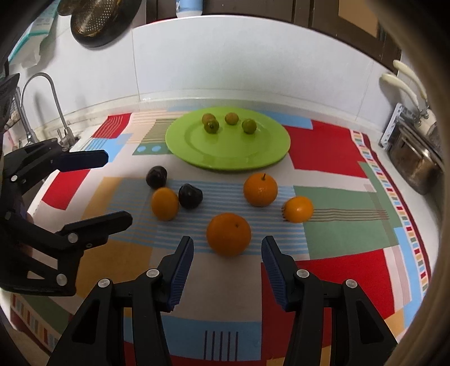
Can I get the width of the larger orange at <228, 233> in cm? Answer in JSON.
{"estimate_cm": 4.0}
Compare the depth of the green plate and the larger orange at <228, 233>; which is closer to the camera? Answer in JSON.
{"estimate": "larger orange"}
